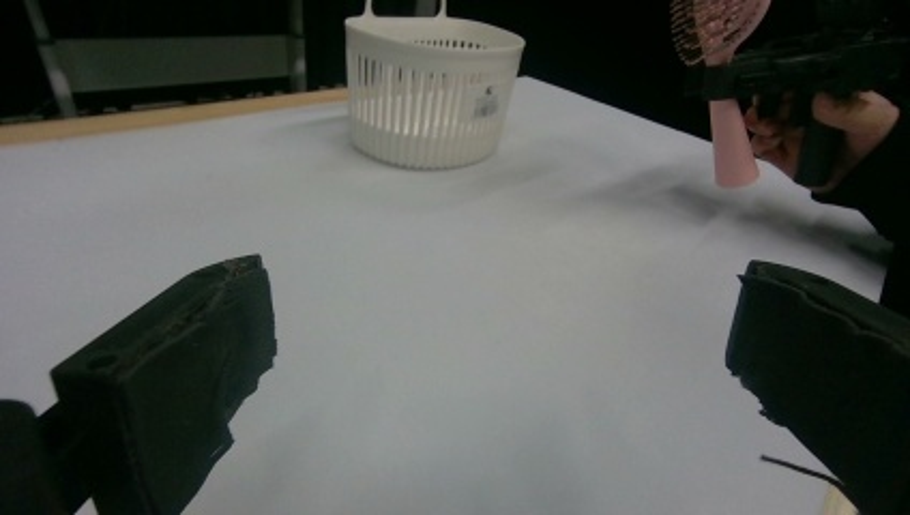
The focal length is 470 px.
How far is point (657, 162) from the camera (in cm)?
50.3
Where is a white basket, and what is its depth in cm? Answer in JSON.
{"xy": [430, 65], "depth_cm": 34.4}
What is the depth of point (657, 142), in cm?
55.7
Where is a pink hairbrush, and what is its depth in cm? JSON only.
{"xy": [711, 24], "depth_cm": 30.8}
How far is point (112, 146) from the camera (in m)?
0.36
